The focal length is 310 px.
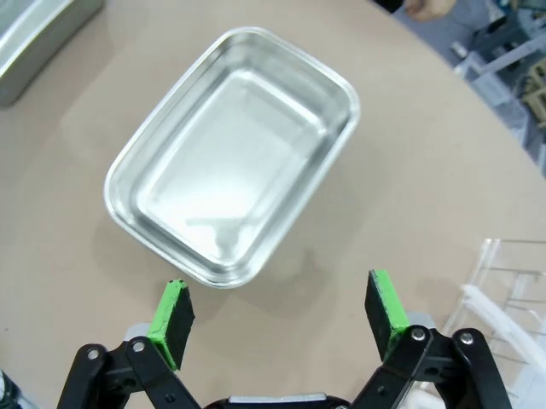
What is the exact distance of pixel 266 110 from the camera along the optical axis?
0.901 ft

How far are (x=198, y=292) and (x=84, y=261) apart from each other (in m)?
0.108

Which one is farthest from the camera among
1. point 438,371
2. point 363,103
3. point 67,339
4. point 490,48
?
point 490,48

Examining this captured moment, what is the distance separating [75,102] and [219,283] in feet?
0.726

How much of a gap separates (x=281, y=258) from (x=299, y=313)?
5.3 centimetres

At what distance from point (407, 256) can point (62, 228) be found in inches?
12.97

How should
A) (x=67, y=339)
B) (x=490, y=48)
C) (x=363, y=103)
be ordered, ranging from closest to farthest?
(x=67, y=339), (x=363, y=103), (x=490, y=48)

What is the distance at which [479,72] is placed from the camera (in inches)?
53.49

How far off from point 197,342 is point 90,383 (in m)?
0.191

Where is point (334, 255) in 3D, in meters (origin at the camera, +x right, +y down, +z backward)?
(0.056, 0.040, -0.275)

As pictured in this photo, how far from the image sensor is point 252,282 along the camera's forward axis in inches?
10.28

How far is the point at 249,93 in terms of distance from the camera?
0.273 meters

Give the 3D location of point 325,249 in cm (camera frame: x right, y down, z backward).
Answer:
(4.7, 3.4, -27.4)

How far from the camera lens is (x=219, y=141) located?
0.871 feet

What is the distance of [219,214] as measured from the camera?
0.261 m

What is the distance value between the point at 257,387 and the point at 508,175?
39.4 centimetres

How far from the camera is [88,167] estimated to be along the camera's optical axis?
244mm

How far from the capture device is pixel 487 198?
12.34 inches

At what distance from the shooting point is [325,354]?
267mm

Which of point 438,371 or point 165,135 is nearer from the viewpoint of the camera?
point 438,371

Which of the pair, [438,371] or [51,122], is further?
[51,122]

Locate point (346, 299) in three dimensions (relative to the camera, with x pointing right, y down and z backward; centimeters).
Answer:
(6.8, 8.2, -27.4)
